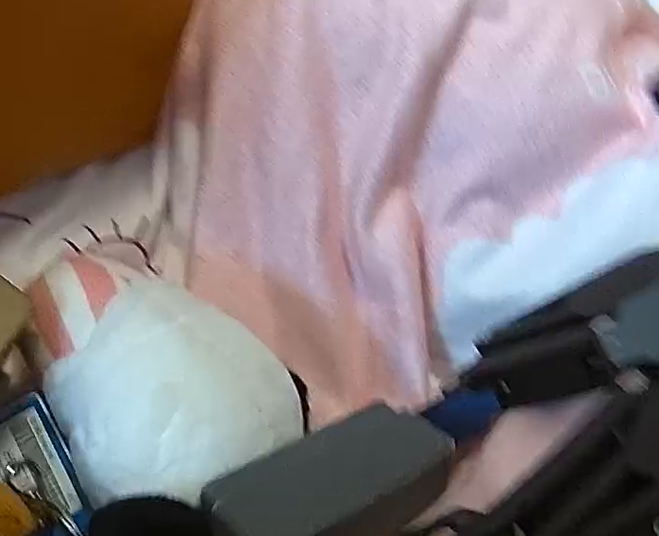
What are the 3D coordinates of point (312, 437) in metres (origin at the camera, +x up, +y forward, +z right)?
(-0.050, 0.205, -0.004)

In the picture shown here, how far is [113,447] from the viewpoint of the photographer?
0.622ft

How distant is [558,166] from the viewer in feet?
0.952

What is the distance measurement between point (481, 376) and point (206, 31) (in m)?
0.187

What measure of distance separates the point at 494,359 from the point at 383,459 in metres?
0.053

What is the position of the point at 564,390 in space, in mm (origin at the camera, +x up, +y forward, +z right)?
(-36, 215, 76)

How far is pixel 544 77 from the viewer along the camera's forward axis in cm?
28.8

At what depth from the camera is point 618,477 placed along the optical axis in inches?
5.32

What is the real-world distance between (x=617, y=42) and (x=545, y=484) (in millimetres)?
265

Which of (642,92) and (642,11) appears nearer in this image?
(642,92)

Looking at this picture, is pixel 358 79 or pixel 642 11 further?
pixel 642 11

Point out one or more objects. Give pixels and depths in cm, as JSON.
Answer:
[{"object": "pink bedspread", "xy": [368, 81], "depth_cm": 28.4}, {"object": "white plush", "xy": [170, 403], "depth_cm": 19.6}]

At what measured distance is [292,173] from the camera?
0.947ft

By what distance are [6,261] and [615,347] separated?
0.216 m

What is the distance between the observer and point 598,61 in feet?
0.996

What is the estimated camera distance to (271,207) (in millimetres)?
290

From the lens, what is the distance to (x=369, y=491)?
7.50 inches

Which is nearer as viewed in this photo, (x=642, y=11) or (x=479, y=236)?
(x=479, y=236)
